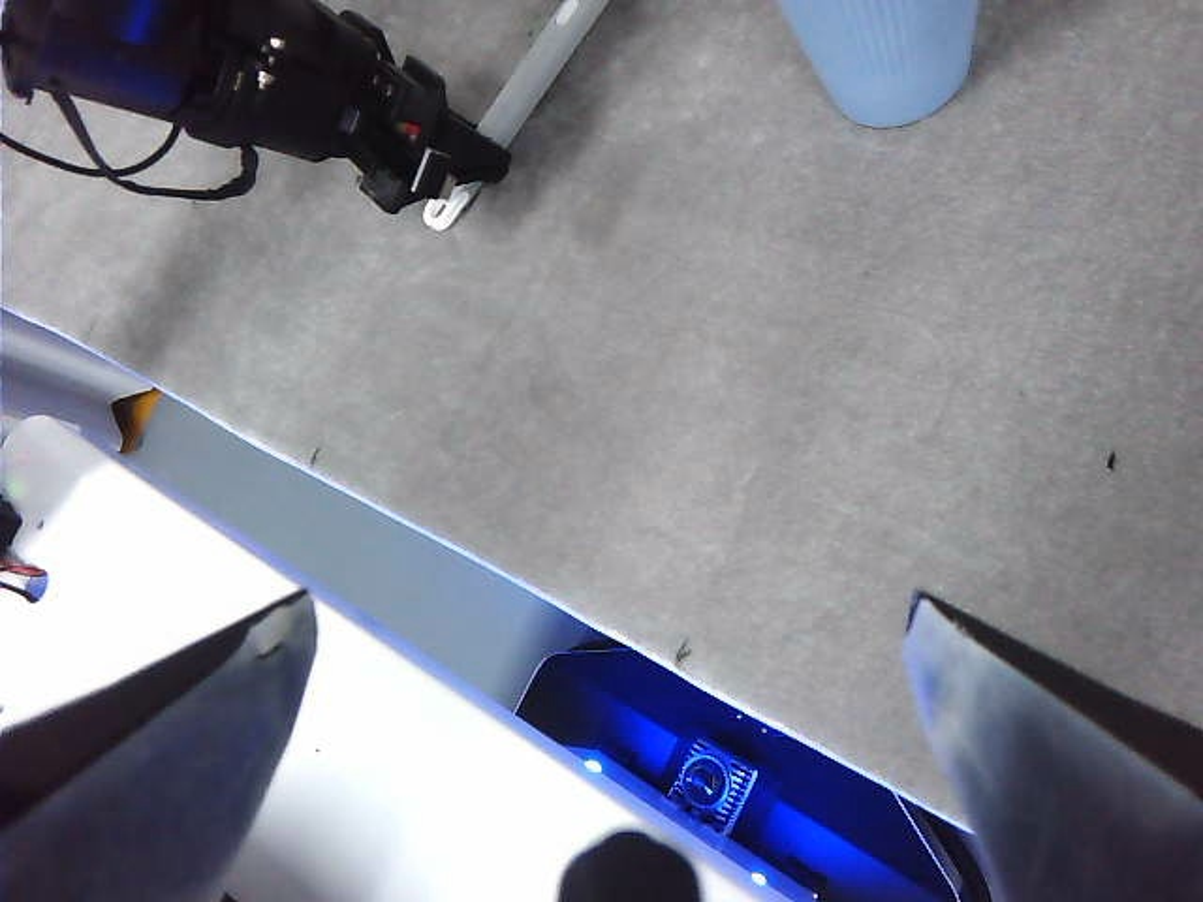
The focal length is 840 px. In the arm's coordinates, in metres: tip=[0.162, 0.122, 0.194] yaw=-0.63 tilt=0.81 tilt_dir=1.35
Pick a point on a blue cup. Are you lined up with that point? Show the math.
Blue cup: at (888, 57)
Spot straight below the gripper: (816, 700)
Offset right in the image ≈ 0.051 m
Offset up in the image ≈ 0.207 m
Image right, in the arm's axes = (cos(yaw), sin(yaw)) = (cos(-0.63), sin(-0.63)) = (0.808, -0.589)
Image up, in the arm's axes = (-sin(yaw), cos(yaw)) = (0.589, 0.808)
Move = offset right * image right + offset up * image up = 0.051 * (0.808, -0.589) + 0.207 * (0.589, 0.808) = (0.163, 0.137) m
New position = tip + move = (0.162, 0.122) + (0.163, 0.137) = (0.325, 0.259) m
Distance to move = sqrt(0.163^2 + 0.137^2) = 0.213 m
Lined up (within 0.02 m)? 0.213 >= 0.02, so no
